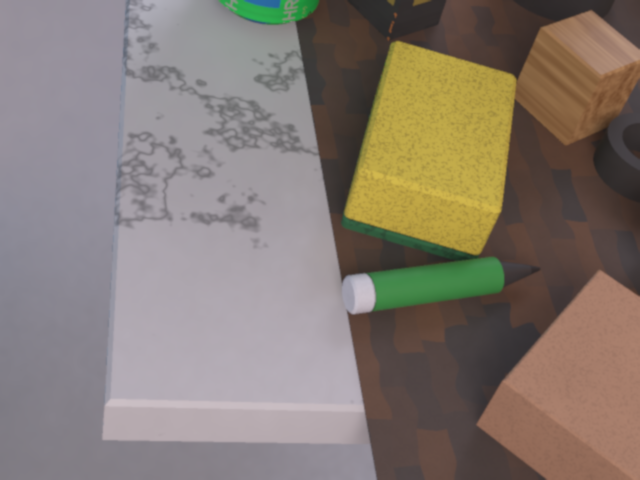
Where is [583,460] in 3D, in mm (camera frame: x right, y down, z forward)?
(97, 81, 372)

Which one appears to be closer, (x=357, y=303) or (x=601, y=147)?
(x=357, y=303)

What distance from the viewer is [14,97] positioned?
70.78 inches

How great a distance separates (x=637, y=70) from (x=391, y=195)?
0.165 meters

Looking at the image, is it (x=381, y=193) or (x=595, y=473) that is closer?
(x=595, y=473)

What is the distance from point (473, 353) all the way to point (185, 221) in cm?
13.7

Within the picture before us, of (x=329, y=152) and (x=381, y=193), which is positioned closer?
(x=381, y=193)

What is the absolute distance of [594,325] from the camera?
1.326 ft

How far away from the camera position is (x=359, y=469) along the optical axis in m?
1.442

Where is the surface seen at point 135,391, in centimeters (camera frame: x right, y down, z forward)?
(-7.0, 5.7, 38.3)

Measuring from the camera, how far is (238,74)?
515mm

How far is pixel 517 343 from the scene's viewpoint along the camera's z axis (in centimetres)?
43.4

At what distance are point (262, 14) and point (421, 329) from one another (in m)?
0.202

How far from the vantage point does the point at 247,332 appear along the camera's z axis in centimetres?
41.1

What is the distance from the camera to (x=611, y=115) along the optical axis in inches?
21.03

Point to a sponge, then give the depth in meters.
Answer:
(433, 154), 0.446 meters

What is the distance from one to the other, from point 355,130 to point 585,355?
171 millimetres

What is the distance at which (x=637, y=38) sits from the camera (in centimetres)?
60.7
